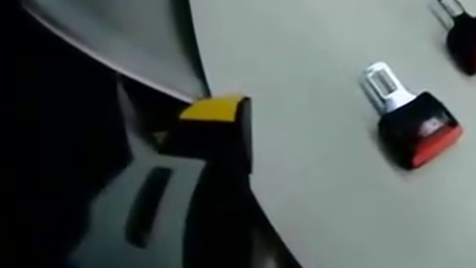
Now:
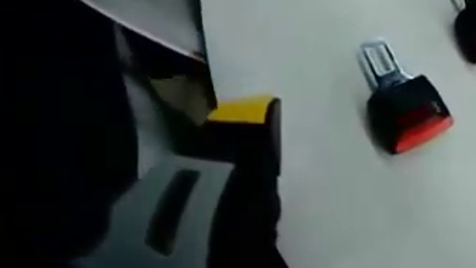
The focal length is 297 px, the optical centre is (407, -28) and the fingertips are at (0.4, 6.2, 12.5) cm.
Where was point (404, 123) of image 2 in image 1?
[416, 138]
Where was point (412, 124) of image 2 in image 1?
[423, 138]
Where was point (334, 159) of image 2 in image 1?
[353, 181]
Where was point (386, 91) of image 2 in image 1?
[394, 111]
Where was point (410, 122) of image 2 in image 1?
[422, 137]
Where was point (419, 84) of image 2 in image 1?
[424, 100]
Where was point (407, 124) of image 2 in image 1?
[419, 139]
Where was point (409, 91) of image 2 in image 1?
[415, 108]
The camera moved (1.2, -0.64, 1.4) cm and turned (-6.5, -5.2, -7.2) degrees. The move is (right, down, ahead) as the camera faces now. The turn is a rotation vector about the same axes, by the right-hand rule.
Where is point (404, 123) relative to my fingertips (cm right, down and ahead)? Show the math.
In image 1: (416, 138)
Lens distortion: too large to triangulate
Depth by eye: about 18.0 cm
Right of the camera: about -0.2 cm
Down from the camera: about 10.1 cm
Offset = (right, down, depth) - fingertips = (-0.2, 10.1, 18.0) - (0.4, 6.2, 12.5) = (-0.6, 3.9, 5.5) cm
Is that point where the fingertips would close? no
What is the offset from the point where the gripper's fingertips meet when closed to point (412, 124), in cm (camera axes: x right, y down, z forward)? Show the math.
In image 1: (423, 138)
Lens distortion: too large to triangulate
Depth by eye: about 18.1 cm
Right of the camera: about 0.3 cm
Down from the camera: about 10.2 cm
Offset = (right, down, depth) - fingertips = (0.3, 10.2, 18.1) - (0.4, 6.2, 12.5) = (-0.1, 4.0, 5.6) cm
Is that point where the fingertips would close? no
